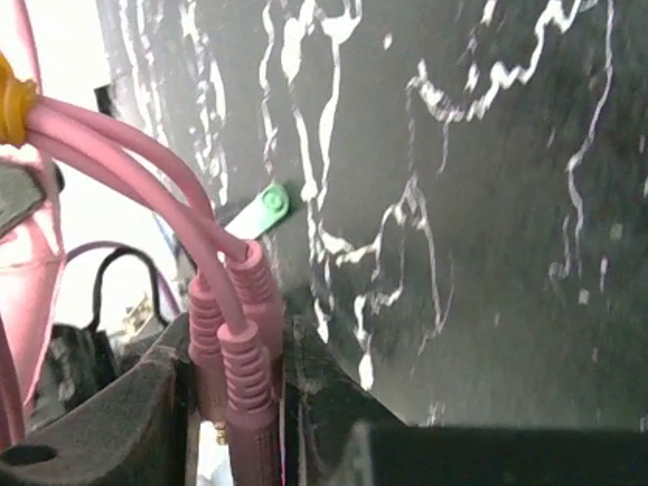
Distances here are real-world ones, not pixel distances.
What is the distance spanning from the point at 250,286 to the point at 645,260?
0.214ft

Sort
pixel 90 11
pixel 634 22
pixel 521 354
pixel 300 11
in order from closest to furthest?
1. pixel 634 22
2. pixel 521 354
3. pixel 300 11
4. pixel 90 11

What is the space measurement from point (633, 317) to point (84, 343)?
0.33 metres

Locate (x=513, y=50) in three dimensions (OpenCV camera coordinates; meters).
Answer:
(0.035, -0.036, 0.127)

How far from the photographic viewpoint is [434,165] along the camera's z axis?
0.16 metres

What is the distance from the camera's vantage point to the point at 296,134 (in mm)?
232

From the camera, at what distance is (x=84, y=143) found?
3.61 inches

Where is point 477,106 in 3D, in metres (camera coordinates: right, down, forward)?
(0.031, -0.028, 0.141)

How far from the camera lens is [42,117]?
9.0 centimetres

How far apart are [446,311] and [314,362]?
70 millimetres

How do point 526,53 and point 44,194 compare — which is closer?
point 526,53

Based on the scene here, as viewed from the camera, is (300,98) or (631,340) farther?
(300,98)

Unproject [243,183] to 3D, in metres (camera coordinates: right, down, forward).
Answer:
(-0.037, -0.027, 0.304)

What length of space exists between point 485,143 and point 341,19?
0.205 ft

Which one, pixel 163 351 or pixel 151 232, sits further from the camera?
pixel 151 232

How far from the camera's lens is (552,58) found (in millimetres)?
119

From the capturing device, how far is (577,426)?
0.14m

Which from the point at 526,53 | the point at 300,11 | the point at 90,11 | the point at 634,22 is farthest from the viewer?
the point at 90,11

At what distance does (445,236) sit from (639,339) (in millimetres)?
56

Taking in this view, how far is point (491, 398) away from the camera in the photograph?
0.17 meters

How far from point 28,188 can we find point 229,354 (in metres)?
0.12

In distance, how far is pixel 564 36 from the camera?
0.12 metres

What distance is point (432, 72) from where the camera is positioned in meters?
0.15
